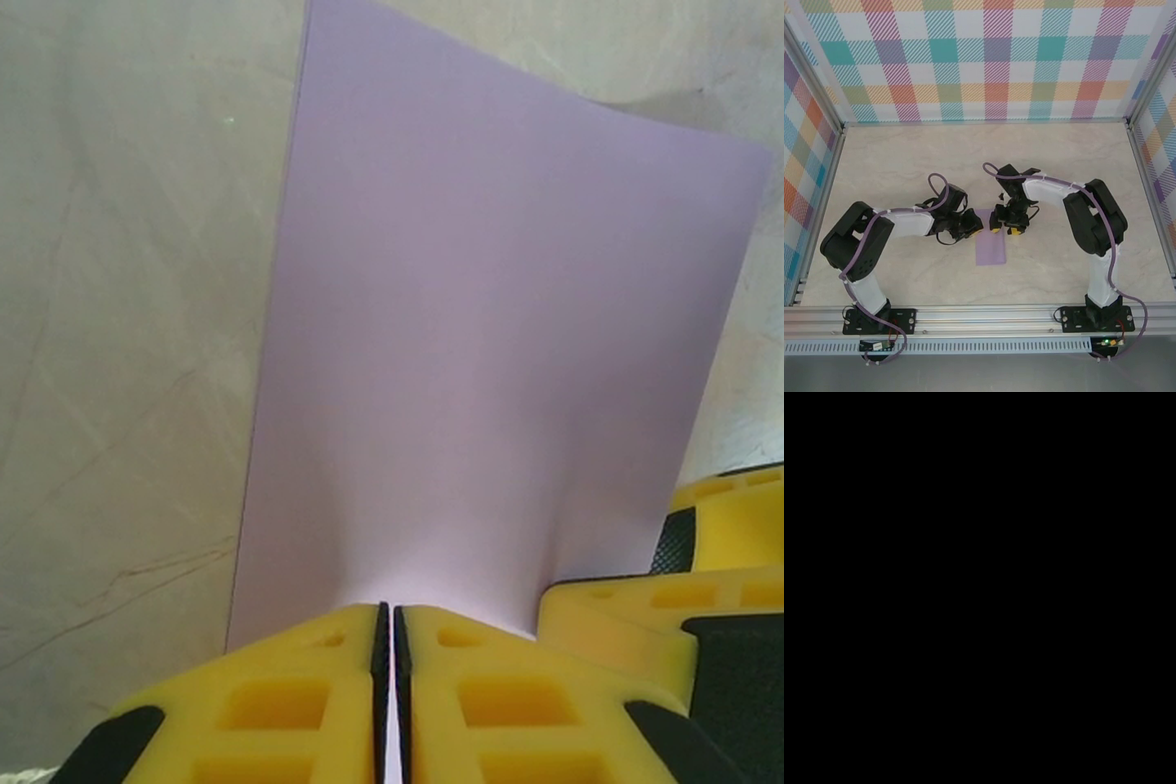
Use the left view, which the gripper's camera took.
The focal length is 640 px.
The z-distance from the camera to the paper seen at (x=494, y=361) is 0.102 meters.
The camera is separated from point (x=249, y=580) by 0.084 meters.
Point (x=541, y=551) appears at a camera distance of 0.128 meters.
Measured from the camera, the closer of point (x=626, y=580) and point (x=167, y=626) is point (x=167, y=626).
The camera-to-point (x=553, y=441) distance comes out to 0.119 meters.
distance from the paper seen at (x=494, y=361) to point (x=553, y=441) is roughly 0.026 meters
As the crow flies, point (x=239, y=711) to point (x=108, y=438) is 0.032 meters.
